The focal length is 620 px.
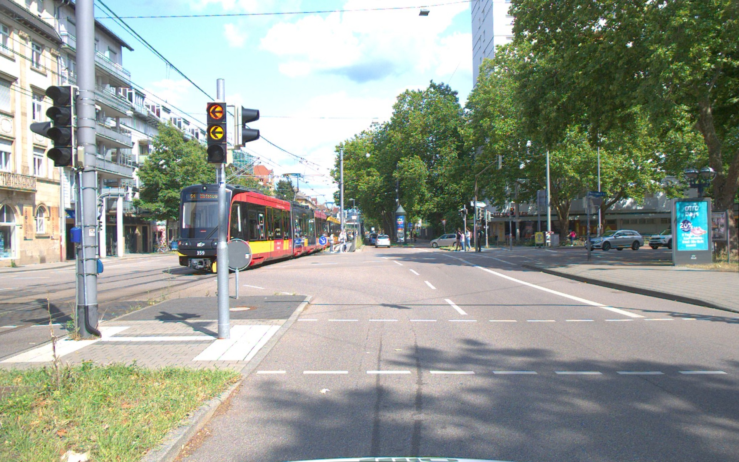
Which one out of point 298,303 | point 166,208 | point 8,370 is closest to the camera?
point 8,370

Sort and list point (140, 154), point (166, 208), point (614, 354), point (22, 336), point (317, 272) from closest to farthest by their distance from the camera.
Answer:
point (614, 354)
point (22, 336)
point (317, 272)
point (166, 208)
point (140, 154)

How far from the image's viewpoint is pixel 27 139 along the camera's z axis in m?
41.4

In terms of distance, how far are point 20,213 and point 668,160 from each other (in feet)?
209

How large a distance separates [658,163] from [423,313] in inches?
2737

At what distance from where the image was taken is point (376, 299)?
14.4 meters

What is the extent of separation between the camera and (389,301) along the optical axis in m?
13.8

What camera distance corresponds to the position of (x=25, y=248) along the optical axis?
40725 mm

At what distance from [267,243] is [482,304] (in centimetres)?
1775

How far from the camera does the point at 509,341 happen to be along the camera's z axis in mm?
8616

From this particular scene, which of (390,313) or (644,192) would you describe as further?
(644,192)

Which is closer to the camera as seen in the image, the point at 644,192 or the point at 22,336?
the point at 22,336

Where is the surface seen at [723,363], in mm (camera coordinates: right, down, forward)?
(4015, 1500, 7180)

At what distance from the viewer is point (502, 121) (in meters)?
61.0

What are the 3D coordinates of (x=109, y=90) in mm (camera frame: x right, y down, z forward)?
(-23251, -11408, 54298)

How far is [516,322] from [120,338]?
6238 mm

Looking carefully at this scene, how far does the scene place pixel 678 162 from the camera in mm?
66305

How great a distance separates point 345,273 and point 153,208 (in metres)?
48.2

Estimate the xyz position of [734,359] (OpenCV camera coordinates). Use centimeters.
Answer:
(429, 150, 741)

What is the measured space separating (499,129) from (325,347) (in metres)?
54.3

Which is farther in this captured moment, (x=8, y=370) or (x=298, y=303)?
(x=298, y=303)

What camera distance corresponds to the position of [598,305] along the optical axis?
1307 cm

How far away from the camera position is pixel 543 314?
1151cm
